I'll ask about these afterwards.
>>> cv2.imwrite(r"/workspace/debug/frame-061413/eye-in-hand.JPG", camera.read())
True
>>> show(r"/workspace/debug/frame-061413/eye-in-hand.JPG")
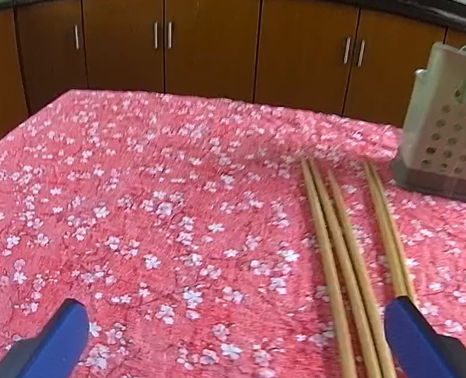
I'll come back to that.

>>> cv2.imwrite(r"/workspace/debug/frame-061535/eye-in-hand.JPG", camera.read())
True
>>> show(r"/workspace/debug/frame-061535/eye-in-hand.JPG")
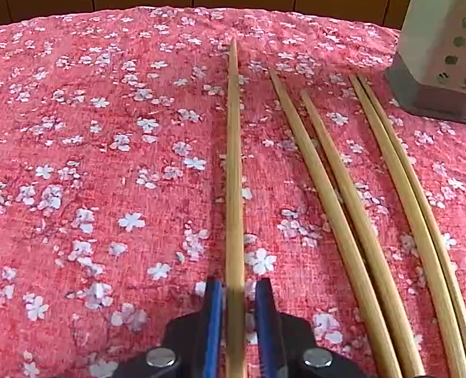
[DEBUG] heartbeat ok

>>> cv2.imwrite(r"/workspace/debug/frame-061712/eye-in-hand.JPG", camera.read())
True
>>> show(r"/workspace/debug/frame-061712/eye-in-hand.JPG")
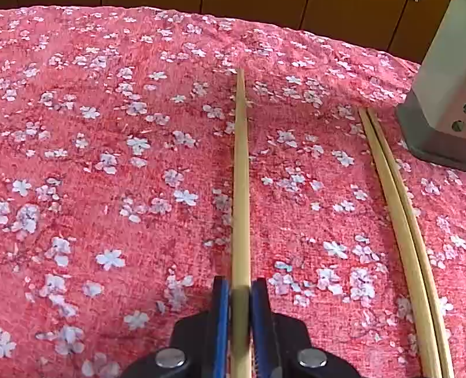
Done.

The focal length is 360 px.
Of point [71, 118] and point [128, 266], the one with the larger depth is point [71, 118].
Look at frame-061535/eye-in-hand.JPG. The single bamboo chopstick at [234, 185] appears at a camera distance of 16 centimetres.
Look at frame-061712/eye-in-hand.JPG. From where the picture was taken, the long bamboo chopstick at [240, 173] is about 17 centimetres away.
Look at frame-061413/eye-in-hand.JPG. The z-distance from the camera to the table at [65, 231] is 24 centimetres.
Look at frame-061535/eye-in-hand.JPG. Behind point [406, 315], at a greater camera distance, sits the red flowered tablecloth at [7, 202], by 3 centimetres.
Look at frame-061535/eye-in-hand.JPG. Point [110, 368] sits 11 centimetres from the camera.
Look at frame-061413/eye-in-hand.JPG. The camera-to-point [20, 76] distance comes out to 147 centimetres.
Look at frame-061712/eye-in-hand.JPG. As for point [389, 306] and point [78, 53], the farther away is point [78, 53].
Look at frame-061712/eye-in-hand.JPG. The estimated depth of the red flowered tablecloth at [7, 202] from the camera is 14 centimetres.
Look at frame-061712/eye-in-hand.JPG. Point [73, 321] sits 11 centimetres from the camera.
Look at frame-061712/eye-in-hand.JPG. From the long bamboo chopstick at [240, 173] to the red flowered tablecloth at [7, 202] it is 11 centimetres.
